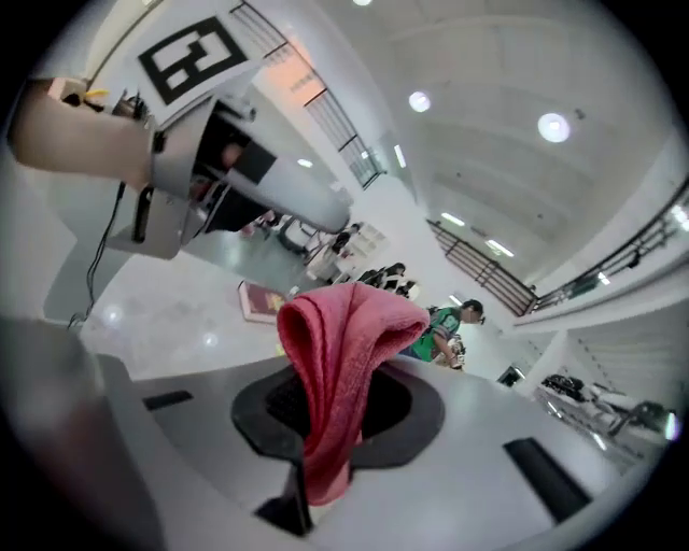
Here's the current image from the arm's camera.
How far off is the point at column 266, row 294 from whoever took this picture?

The camera is 24.0 in from the point at column 266, row 294.

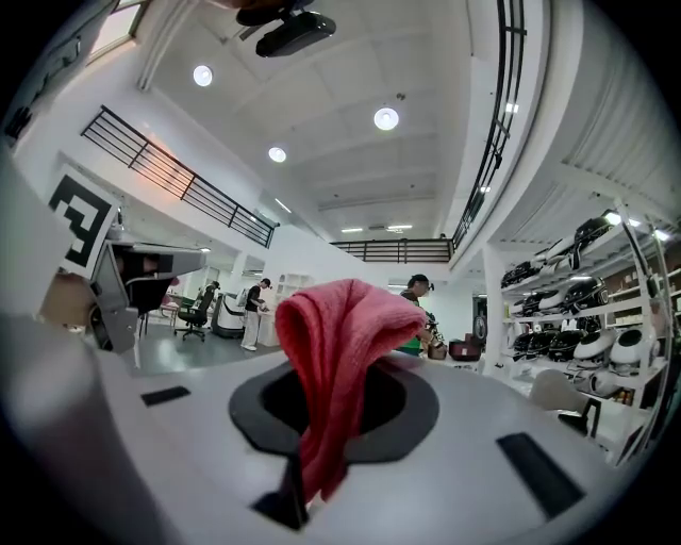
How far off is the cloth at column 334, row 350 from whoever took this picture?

The camera is 3.0 in from the cloth at column 334, row 350.

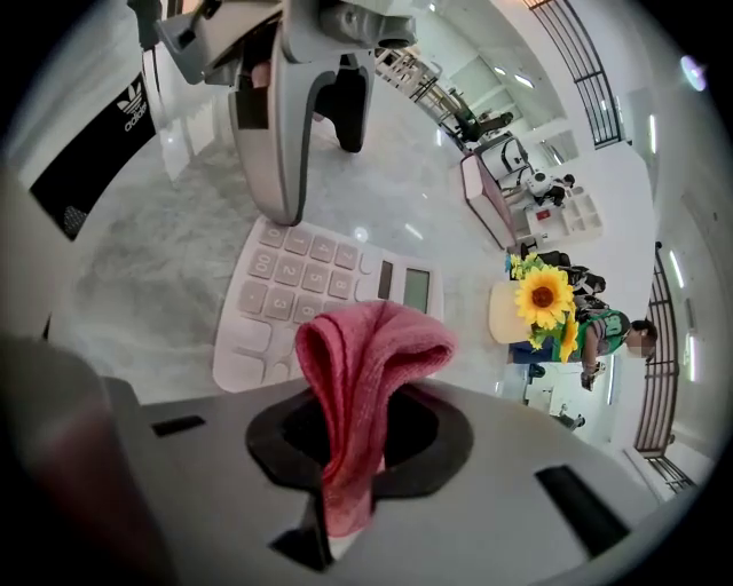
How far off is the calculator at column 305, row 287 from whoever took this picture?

The camera is 4.2 in from the calculator at column 305, row 287.

